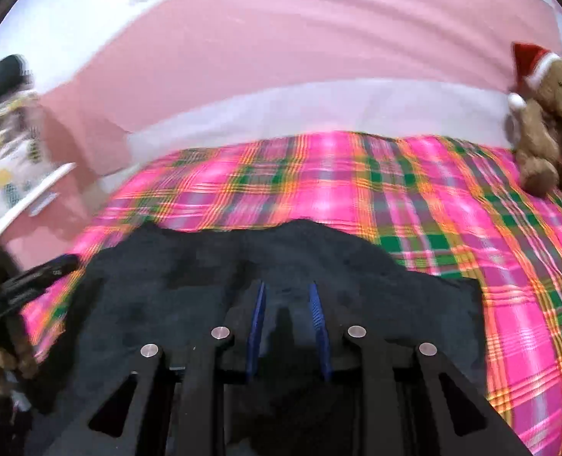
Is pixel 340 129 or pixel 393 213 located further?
pixel 340 129

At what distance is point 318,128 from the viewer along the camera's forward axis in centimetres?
63.1

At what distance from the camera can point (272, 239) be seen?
0.226 metres

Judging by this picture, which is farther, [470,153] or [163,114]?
[163,114]

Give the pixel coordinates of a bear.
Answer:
[549, 125]

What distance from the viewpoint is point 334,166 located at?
0.485 m

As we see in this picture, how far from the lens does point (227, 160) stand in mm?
602

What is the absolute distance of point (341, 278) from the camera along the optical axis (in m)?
0.185

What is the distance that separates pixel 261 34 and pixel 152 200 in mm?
529

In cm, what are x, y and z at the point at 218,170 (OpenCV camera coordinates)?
(-15.4, -14.2, 56.2)

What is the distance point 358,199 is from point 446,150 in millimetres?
334

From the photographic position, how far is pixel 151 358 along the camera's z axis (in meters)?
0.059

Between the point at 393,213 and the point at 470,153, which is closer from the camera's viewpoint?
the point at 393,213

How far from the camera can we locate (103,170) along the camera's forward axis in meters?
0.944

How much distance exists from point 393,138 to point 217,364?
679 millimetres

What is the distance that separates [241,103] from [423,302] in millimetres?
681

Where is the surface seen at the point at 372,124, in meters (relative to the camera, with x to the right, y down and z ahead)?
(0.255, -0.290, 0.580)

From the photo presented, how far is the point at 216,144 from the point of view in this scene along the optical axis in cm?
73.6
